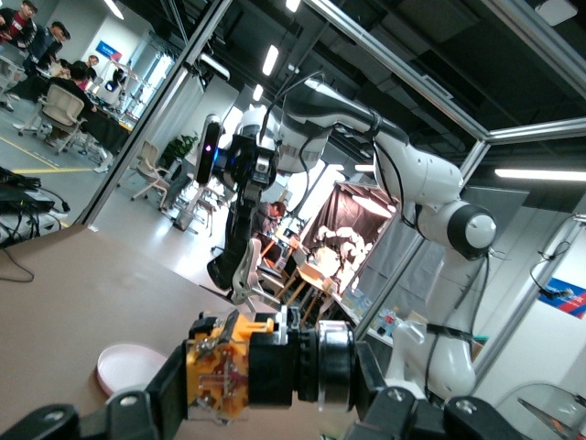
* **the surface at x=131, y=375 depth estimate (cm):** 74.2
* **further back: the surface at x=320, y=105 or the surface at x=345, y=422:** surface at x=345, y=422
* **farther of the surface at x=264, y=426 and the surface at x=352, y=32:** surface at x=352, y=32
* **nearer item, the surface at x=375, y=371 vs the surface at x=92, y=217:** surface at x=375, y=371
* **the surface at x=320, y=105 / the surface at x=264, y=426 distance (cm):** 74.7
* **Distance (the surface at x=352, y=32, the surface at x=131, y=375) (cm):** 133.3
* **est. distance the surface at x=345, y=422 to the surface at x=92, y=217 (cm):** 115.6
